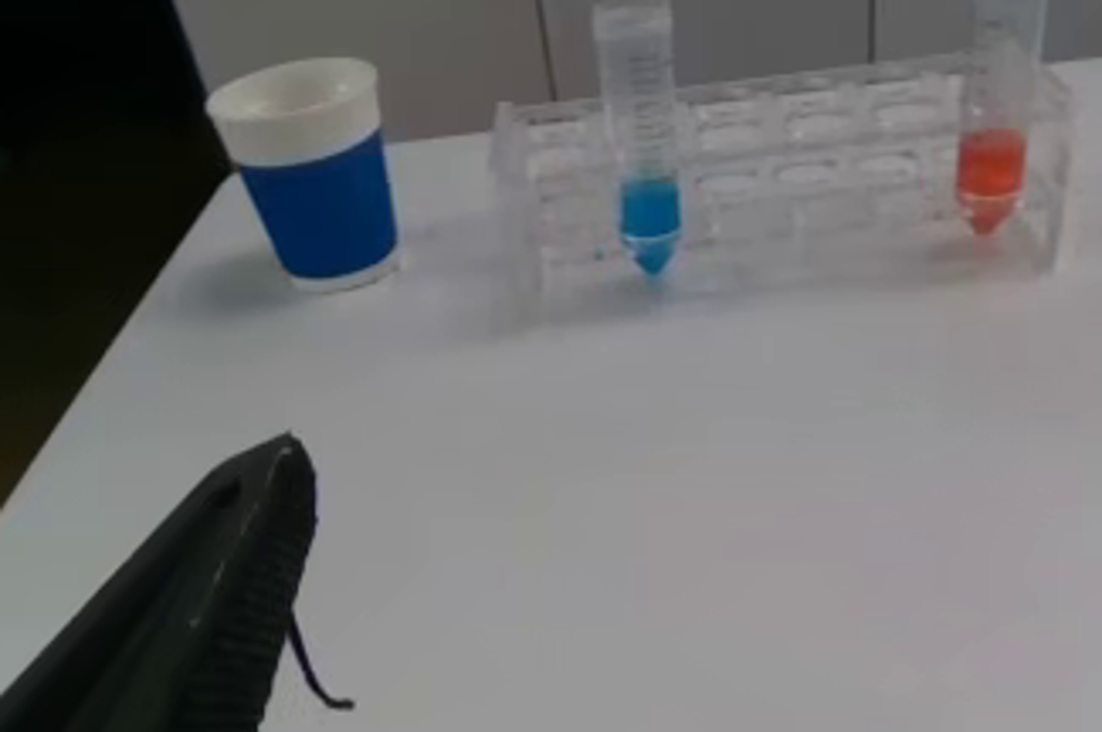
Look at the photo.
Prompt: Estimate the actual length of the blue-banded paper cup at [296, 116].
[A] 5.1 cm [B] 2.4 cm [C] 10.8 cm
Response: [C] 10.8 cm

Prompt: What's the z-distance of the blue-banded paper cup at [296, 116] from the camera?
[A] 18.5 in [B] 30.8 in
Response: [A] 18.5 in

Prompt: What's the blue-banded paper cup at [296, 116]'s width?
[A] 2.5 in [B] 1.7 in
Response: [A] 2.5 in

